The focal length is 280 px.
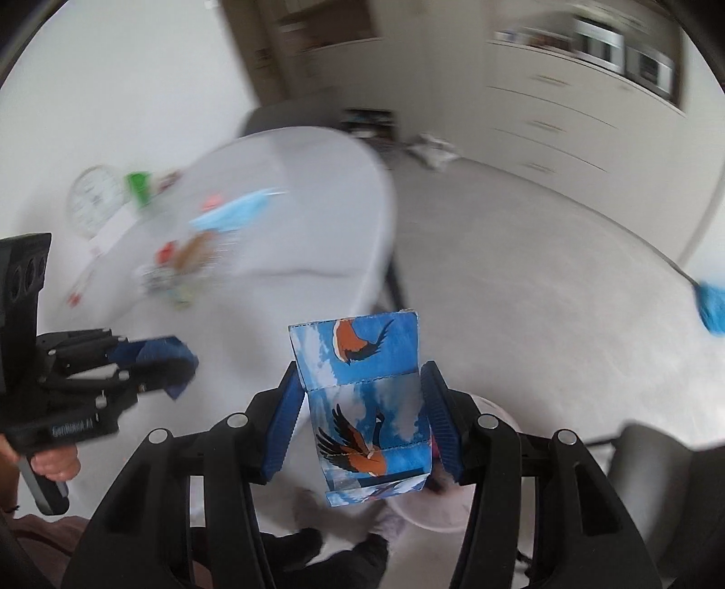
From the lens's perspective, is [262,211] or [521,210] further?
[521,210]

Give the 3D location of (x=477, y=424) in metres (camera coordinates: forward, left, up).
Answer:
(0.073, -0.035, -0.038)

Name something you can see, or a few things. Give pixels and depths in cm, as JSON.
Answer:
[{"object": "blue bird-print carton", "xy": [365, 398], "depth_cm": 10.5}]

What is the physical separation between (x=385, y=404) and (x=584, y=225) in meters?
1.801

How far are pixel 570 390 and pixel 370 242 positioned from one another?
0.993 m

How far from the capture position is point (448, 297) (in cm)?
116.2

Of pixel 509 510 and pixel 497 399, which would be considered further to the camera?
pixel 497 399

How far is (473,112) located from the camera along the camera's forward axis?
1.370 m

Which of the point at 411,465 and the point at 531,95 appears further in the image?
the point at 531,95

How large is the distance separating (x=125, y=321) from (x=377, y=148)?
2.200 meters

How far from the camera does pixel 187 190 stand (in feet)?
2.237

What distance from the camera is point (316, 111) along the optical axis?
0.778 meters

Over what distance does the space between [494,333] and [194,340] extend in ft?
3.371

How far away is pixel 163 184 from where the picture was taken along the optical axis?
2.559 ft

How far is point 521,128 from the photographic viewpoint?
4.041 ft

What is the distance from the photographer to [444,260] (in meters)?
1.279

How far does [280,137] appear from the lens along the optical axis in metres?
0.738

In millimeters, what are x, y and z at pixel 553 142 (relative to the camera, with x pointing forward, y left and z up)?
(1144, -1115, 911)
